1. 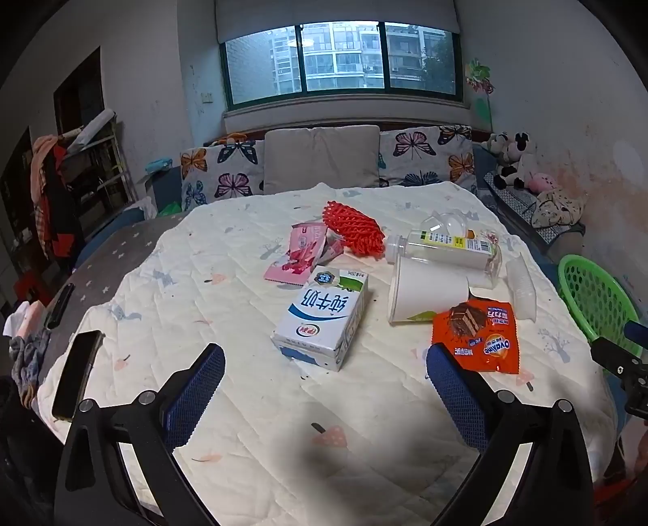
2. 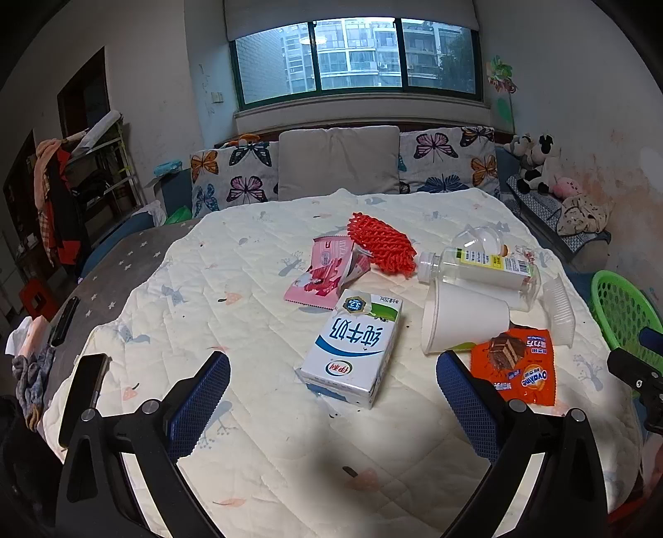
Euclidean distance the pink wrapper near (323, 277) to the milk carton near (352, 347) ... 13.5cm
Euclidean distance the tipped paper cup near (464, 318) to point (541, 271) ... 24.9cm
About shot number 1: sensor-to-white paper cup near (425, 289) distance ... 24.0cm
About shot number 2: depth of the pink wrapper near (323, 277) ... 33.3cm
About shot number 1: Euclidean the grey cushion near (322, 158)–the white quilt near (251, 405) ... 114.7cm
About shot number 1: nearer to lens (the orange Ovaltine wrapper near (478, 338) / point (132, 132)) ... The orange Ovaltine wrapper near (478, 338)
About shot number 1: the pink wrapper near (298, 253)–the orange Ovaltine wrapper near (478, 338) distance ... 26.8cm
